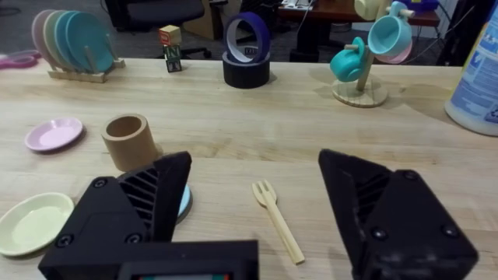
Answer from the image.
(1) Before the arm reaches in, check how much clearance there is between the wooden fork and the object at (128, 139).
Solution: 141 mm
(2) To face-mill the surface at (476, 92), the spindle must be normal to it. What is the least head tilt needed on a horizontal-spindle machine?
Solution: 0°
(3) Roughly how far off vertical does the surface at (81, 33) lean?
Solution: 15°
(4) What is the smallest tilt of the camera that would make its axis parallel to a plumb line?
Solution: 49°
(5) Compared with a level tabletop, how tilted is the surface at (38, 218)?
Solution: 0°
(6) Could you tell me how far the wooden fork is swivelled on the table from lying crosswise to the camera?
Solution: 70°
